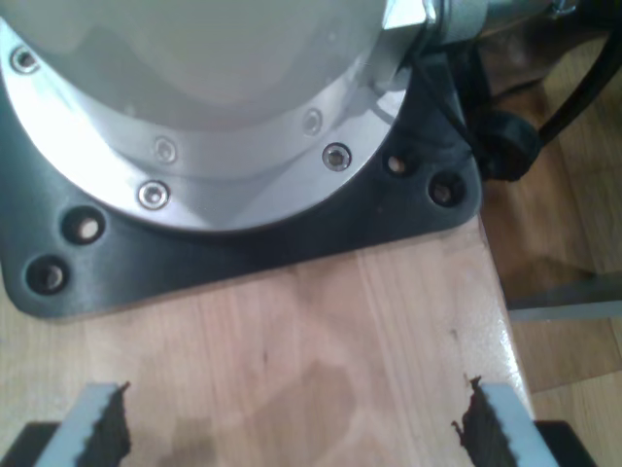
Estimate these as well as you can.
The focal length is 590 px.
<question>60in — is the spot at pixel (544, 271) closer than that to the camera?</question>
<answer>yes</answer>
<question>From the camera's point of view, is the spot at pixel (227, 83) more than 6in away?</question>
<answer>no</answer>
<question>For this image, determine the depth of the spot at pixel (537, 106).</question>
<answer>approx. 40.9in</answer>
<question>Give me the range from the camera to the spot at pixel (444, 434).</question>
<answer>approx. 7.2in</answer>
